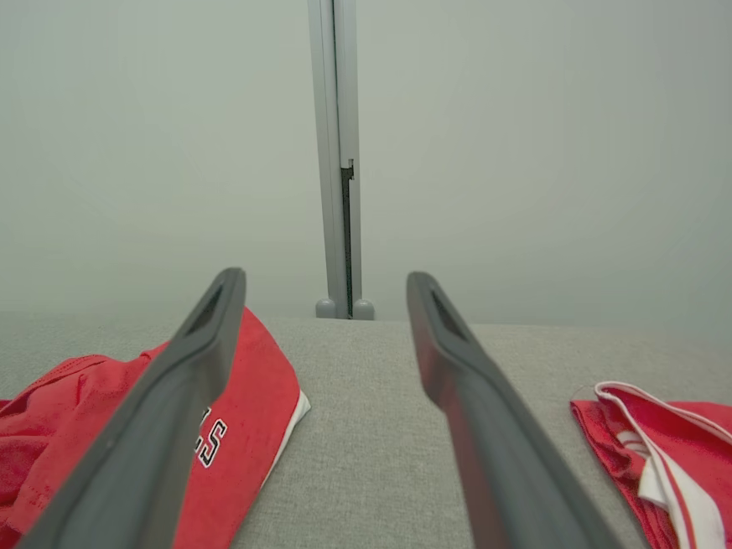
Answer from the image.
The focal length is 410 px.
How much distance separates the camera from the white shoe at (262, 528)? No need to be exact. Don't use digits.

Not found.

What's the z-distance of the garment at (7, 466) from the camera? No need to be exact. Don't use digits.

Eight inches.

